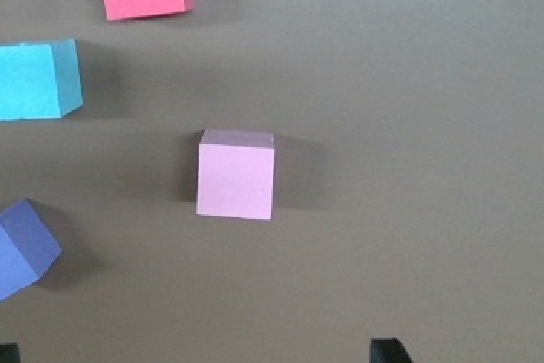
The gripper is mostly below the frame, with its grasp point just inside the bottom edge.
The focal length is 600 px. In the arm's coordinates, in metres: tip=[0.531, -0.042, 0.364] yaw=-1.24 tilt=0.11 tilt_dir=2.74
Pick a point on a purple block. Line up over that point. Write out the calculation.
Purple block: at (235, 158)
Spot straight below the gripper: (251, 119)
Error right in the picture ≈ -0.011 m
Error up in the picture ≈ -0.020 m
Picture right, in the arm's axes = (cos(yaw), sin(yaw)) = (cos(-1.24), sin(-1.24)) = (0.325, -0.946)
Picture up, in the arm's axes = (-sin(yaw), cos(yaw)) = (0.946, 0.325)
Move = error right × picture right + error up × picture up = -0.011 × (0.325, -0.946) + (-0.020) × (0.946, 0.325) = (-0.022, 0.004) m
Target = tip + move = (0.531, -0.042) + (-0.022, 0.004) = (0.509, -0.038) m
Length of the move = √((-0.022)² + 0.004²) = 0.022 m
Lined up before the move (within 0.02 m)? 0.022 ≥ 0.02, so no
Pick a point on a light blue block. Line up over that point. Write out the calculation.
Light blue block: at (29, 78)
Spot straight below the gripper: (251, 119)
Error right in the picture ≈ -0.171 m
Error up in the picture ≈ 0.043 m
Picture right, in the arm's axes = (cos(yaw), sin(yaw)) = (cos(-1.24), sin(-1.24)) = (0.325, -0.946)
Picture up, in the arm's axes = (-sin(yaw), cos(yaw)) = (0.946, 0.325)
Move = error right × picture right + error up × picture up = -0.171 × (0.325, -0.946) + 0.043 × (0.946, 0.325) = (-0.015, 0.176) m
Target = tip + move = (0.531, -0.042) + (-0.015, 0.176) = (0.516, 0.134) m
Length of the move = √((-0.015)² + 0.176²) = 0.177 m
Lined up before the move (within 0.02 m)? 0.177 ≥ 0.02, so no
